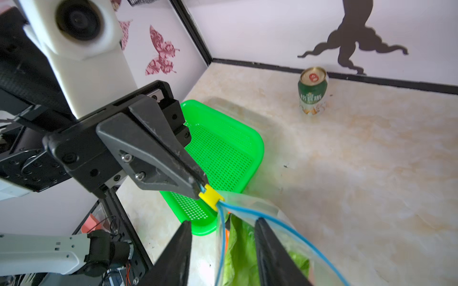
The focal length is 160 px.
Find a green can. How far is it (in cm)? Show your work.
Position in the image: (312, 84)
Opposite edges: (310, 114), (314, 67)
Size in pixels = √((314 − 310)² + (114 − 67)²) = 47 px
Actual size ≈ 11.2 cm
Depth = focal length × actual size ÷ size in pixels = 160 × 11.2 ÷ 47 = 38.1 cm
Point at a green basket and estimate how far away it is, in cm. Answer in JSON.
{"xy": [225, 147], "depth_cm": 52.4}
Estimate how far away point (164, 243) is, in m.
0.465
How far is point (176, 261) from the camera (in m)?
0.069
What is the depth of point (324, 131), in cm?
41.5
